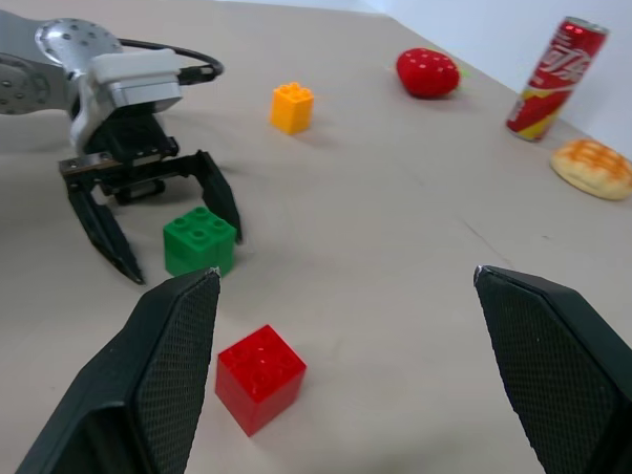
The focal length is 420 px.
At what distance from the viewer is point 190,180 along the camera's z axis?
33.0 cm

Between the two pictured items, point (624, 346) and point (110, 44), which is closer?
point (624, 346)

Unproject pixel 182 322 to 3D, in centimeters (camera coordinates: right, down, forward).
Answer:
(-2.4, 1.5, 7.5)

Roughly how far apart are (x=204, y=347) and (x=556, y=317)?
6.7 centimetres

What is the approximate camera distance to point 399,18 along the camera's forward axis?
87.9cm

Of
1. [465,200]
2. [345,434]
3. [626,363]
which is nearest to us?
[626,363]

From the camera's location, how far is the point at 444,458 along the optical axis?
205mm

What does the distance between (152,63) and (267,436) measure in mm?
203

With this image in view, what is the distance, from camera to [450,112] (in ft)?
1.865

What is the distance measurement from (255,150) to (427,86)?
30.6cm

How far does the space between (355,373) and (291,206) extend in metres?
0.150

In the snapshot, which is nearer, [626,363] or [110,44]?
[626,363]

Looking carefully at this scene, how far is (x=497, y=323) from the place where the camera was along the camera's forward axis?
0.094m

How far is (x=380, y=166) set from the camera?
41.6cm

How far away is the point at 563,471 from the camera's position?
0.070 meters

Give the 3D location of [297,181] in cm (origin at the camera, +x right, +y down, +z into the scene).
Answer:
(-1.6, -4.8, 36.2)

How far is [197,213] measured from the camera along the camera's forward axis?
250mm

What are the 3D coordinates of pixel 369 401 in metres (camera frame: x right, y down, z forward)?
(0.029, 0.088, 0.223)

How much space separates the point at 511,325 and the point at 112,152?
0.796ft

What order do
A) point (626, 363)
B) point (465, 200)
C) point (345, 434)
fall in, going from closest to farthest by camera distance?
point (626, 363) < point (345, 434) < point (465, 200)

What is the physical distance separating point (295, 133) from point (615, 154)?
386 mm

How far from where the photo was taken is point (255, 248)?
0.292 m

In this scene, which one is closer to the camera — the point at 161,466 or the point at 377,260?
the point at 161,466
